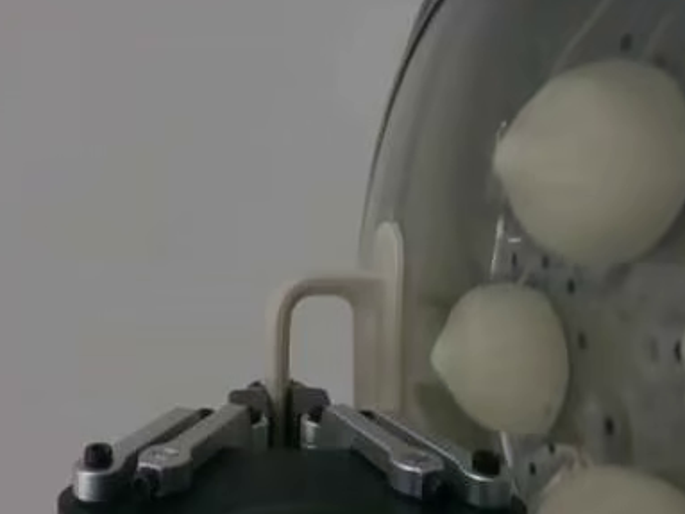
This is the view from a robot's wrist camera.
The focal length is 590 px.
Depth to the spot at pixel (253, 160), please.
A. 13 centimetres
B. 52 centimetres
C. 32 centimetres
D. 20 centimetres
B
Depth to the spot at pixel (8, 439), please.
A. 152 centimetres
B. 86 centimetres
C. 48 centimetres
C
Depth to the spot at pixel (106, 4), please.
A. 85 centimetres
B. 49 centimetres
B
Depth to the spot at pixel (113, 419), please.
A. 83 centimetres
B. 138 centimetres
C. 50 centimetres
D. 30 centimetres
C
Depth to the spot at pixel (104, 394), please.
A. 23 centimetres
B. 105 centimetres
C. 50 centimetres
C
